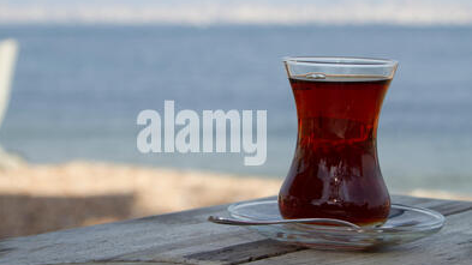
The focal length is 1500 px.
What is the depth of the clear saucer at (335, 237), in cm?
72.9
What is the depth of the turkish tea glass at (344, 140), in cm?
74.5
